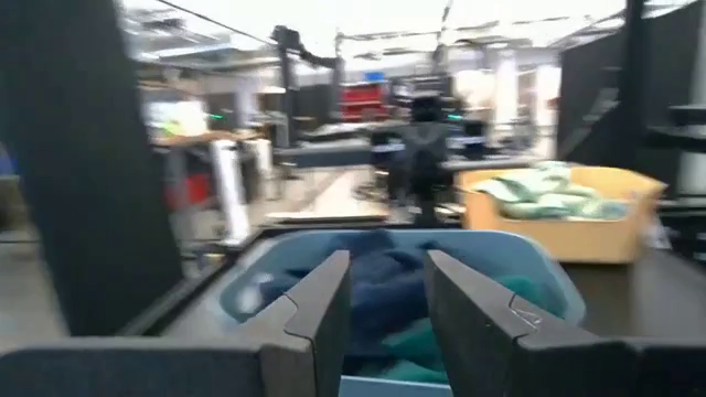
Depth of the grey-blue basket located at (542, 270) from the viewer? -> 0.31m.
Depth to the surface at (184, 217), please. -> 2.99m.
How much distance separates the camera from the surface at (51, 315)? -> 2.25m.
Is the surface at (161, 114) more in the foreground than the surface at (15, 215)? -> Yes.
In this picture, how far from the camera is the surface at (220, 66)? -> 4.72m.
Estimate how far the surface at (220, 66) lies from the grey-blue basket located at (542, 270) in the physical scene. -> 5.18m.
If you measured straight from the surface at (184, 217) to the surface at (124, 90) with a ruler, what would you get? -> 1.61m.
